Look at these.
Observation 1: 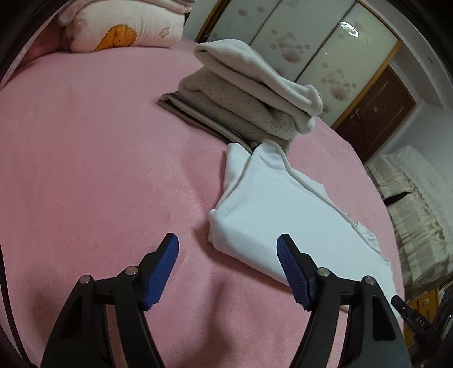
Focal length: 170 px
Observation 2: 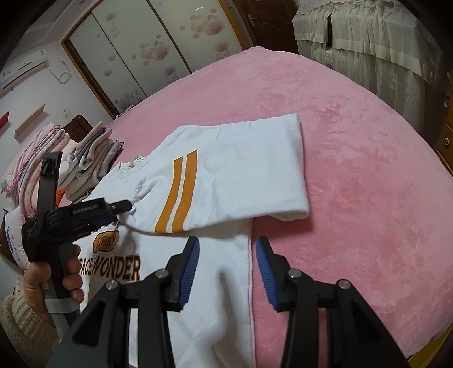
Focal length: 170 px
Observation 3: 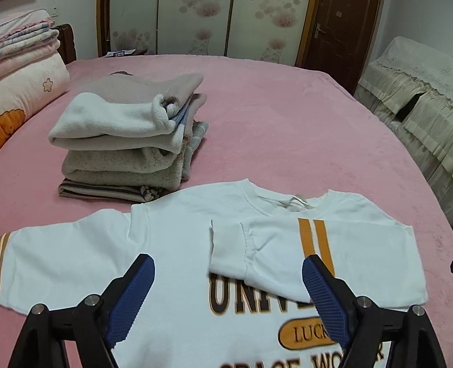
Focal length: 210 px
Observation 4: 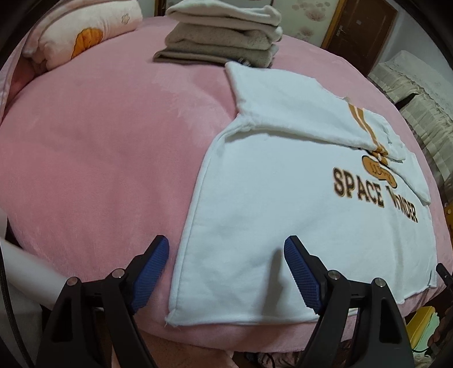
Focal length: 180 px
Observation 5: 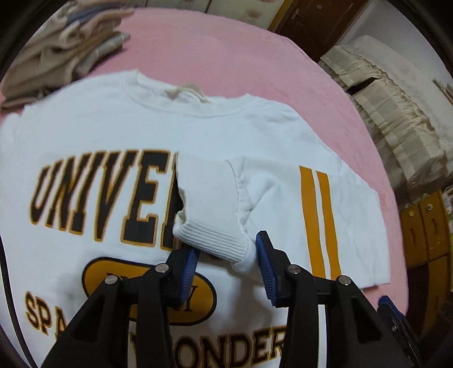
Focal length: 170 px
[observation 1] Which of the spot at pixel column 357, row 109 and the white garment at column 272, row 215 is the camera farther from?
The spot at pixel column 357, row 109.
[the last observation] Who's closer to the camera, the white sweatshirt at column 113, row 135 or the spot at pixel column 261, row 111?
The white sweatshirt at column 113, row 135.
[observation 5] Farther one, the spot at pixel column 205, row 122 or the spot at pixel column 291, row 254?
The spot at pixel column 205, row 122.
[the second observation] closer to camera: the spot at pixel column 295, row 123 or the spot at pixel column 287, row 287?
The spot at pixel column 287, row 287.
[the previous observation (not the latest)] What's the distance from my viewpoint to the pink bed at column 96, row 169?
Approx. 5.4 inches.
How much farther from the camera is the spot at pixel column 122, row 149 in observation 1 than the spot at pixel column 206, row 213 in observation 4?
1.8 inches.
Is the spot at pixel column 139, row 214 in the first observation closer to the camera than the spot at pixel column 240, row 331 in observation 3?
Yep.
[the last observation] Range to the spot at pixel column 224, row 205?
Approx. 5.2 inches.
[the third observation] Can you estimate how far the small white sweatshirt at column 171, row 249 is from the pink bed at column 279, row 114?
Approx. 20.8 inches.
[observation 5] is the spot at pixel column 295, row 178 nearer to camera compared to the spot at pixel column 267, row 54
Yep.
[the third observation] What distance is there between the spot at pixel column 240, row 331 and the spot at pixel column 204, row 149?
Approx. 14.1 inches.
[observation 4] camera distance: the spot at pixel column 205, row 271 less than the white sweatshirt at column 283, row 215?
Yep.
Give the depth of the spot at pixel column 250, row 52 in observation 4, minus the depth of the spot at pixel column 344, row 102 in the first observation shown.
-49.4 inches.
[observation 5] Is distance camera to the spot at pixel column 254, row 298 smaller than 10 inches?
Yep.
